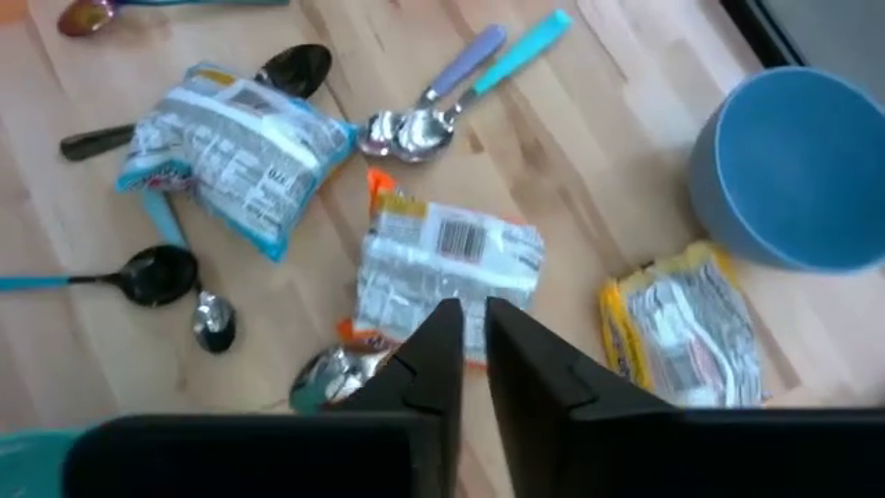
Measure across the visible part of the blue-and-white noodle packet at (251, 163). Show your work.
Physical size ≈ 12.2 cm
Edge pixels: (146, 116), (315, 192)
Apparent size = √((315 - 146)² + (192 - 116)²) = 185 px
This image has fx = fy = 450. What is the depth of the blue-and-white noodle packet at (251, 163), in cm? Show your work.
Depth = focal length × physical size / apparent size = 450 × 12.2 / 185 = 29.7 cm
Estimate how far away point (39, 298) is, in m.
0.310
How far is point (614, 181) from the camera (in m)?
0.369
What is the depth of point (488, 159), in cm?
36.0
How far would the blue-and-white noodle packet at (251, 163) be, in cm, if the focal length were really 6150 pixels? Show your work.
Depth = focal length × physical size / apparent size = 6150 × 12.2 / 185 = 405.6 cm
